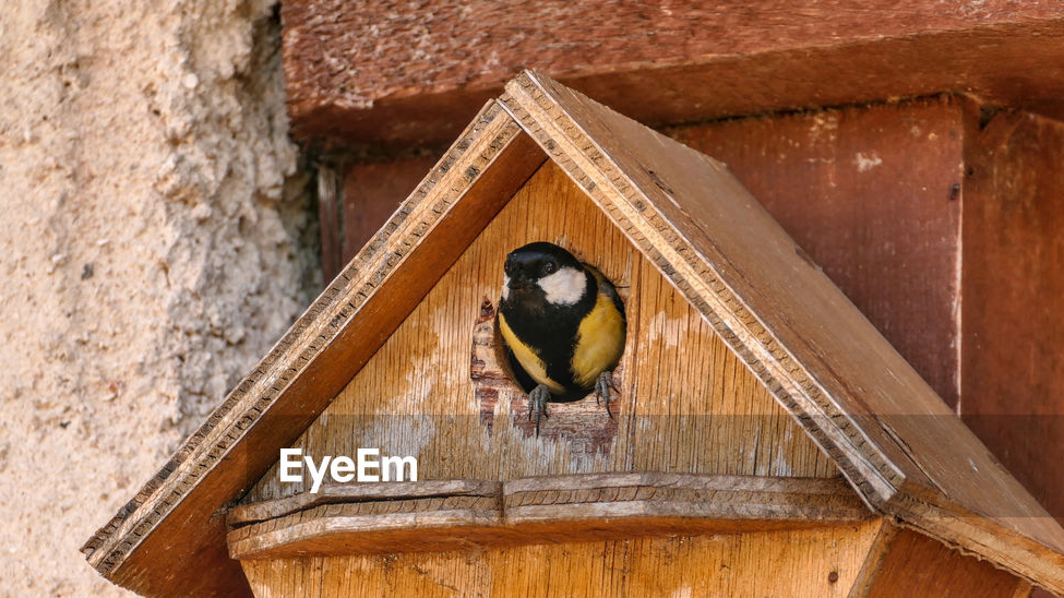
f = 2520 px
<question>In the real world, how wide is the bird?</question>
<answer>1.8in</answer>
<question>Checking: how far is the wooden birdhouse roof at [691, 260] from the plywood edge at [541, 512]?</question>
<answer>3.0in</answer>
